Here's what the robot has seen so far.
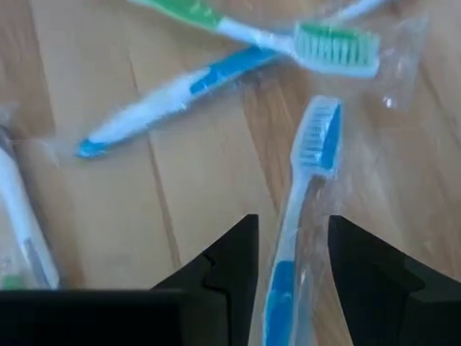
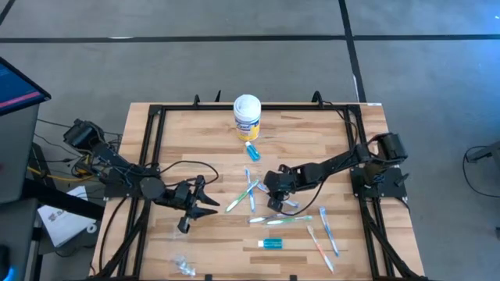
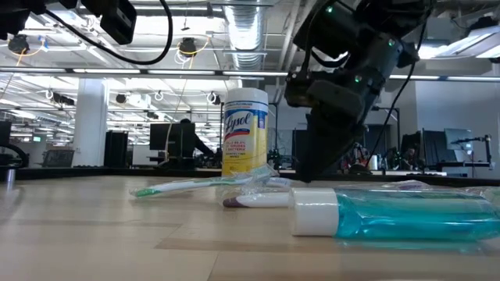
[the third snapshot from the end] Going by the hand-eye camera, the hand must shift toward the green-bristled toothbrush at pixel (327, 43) up.
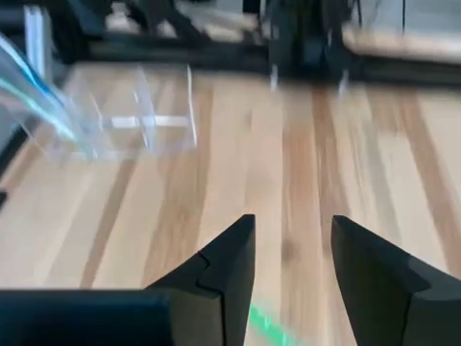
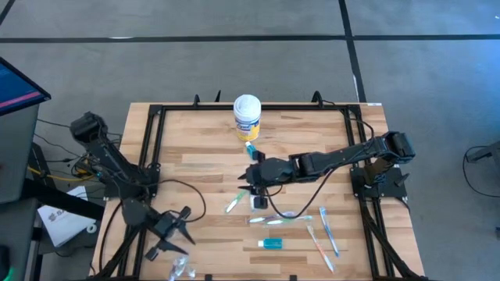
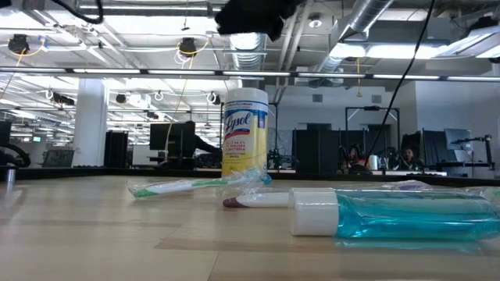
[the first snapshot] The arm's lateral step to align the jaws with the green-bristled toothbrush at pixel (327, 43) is 10 millimeters to the right.
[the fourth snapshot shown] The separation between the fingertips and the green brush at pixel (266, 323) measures 202 millimeters.
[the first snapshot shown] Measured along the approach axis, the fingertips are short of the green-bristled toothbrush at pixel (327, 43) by 16 millimeters.
